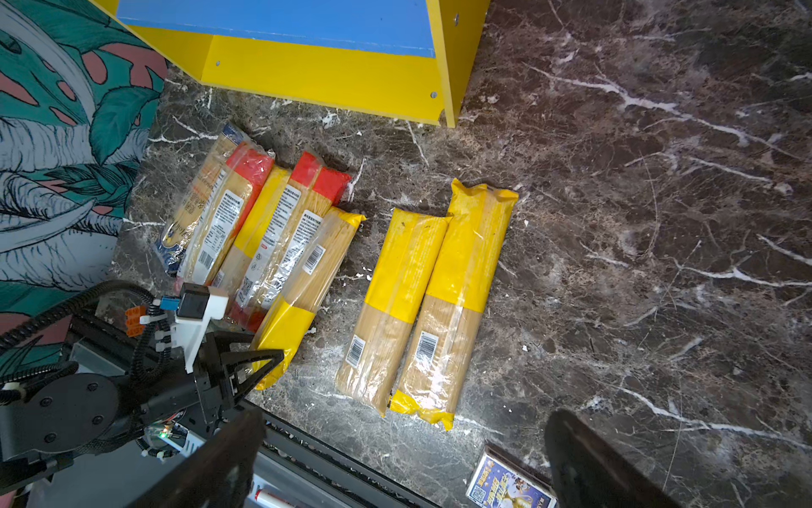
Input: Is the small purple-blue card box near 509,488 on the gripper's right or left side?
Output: Going by the photo, right.
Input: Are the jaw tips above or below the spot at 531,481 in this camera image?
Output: The jaw tips appear above the spot at 531,481 in the camera image.
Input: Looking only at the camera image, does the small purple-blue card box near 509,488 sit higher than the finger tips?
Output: No.
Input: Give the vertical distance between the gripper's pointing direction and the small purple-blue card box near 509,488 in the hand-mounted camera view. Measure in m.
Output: Around 0.307 meters down, I think.
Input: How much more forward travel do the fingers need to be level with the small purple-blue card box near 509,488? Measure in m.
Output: 0.138 meters more.
